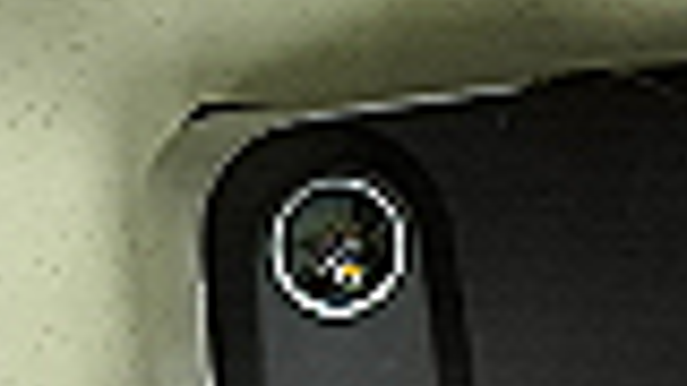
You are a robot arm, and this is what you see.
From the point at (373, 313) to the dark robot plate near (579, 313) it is 9 cm.
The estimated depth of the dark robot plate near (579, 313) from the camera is 33 cm.
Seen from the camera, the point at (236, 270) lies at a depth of 30 cm.
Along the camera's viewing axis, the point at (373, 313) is 31 cm out.
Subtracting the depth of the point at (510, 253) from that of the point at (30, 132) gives 25 cm.
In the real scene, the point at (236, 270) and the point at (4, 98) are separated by 35 cm, point to point.
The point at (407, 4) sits 63 cm from the camera.
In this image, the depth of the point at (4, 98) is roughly 58 cm.
